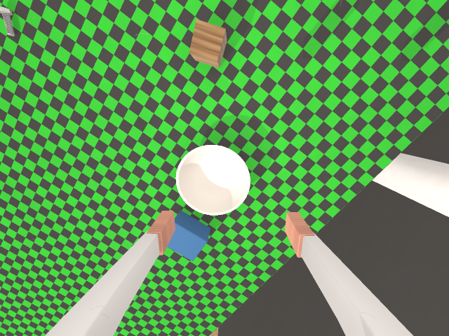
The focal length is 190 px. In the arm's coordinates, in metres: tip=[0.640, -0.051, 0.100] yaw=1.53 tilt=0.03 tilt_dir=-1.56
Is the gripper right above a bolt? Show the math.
Bolt: at (7, 20)
Where the gripper would land: (232, 180)
Offset right in the picture ≈ -0.247 m
Offset up in the picture ≈ 0.180 m
Picture right, in the arm's axes = (cos(yaw), sin(yaw)) = (cos(1.53), sin(1.53)) = (0.041, 0.999)
Picture up, in the arm's axes = (-sin(yaw), cos(yaw)) = (-0.999, 0.041)
Move = offset right × picture right + offset up × picture up = -0.247 × (0.041, 0.999) + 0.180 × (-0.999, 0.041) = (-0.190, -0.239) m
New position = tip + move = (0.640, -0.051) + (-0.190, -0.239) = (0.450, -0.290) m
Distance to move = √((-0.190)² + (-0.239)²) = 0.305 m
Lined up (within 0.02 m)? 0.305 ≥ 0.02, so no
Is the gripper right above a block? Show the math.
Block: at (189, 236)
Where the gripper would land: (232, 180)
Offset right in the picture ≈ -0.053 m
Offset up in the picture ≈ -0.066 m
Picture right, in the arm's axes = (cos(yaw), sin(yaw)) = (cos(1.53), sin(1.53)) = (0.041, 0.999)
Picture up, in the arm's axes = (-sin(yaw), cos(yaw)) = (-0.999, 0.041)
Move = offset right × picture right + offset up × picture up = -0.053 × (0.041, 0.999) + (-0.066) × (-0.999, 0.041) = (0.064, -0.056) m
New position = tip + move = (0.640, -0.051) + (0.064, -0.056) = (0.704, -0.107) m
Distance to move = √(0.064² + (-0.056)²) = 0.085 m
Lined up (within 0.02 m)? 0.085 ≥ 0.02, so no
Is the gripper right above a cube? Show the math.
Cube: at (208, 43)
Where the gripper would land: (232, 180)
Offset right in the picture ≈ -0.024 m
Offset up in the picture ≈ 0.147 m
Picture right, in the arm's axes = (cos(yaw), sin(yaw)) = (cos(1.53), sin(1.53)) = (0.041, 0.999)
Picture up, in the arm's axes = (-sin(yaw), cos(yaw)) = (-0.999, 0.041)
Move = offset right × picture right + offset up × picture up = -0.024 × (0.041, 0.999) + 0.147 × (-0.999, 0.041) = (-0.148, -0.018) m
New position = tip + move = (0.640, -0.051) + (-0.148, -0.018) = (0.492, -0.069) m
Distance to move = √((-0.148)² + (-0.018)²) = 0.149 m
Lined up (within 0.02 m)? 0.149 ≥ 0.02, so no
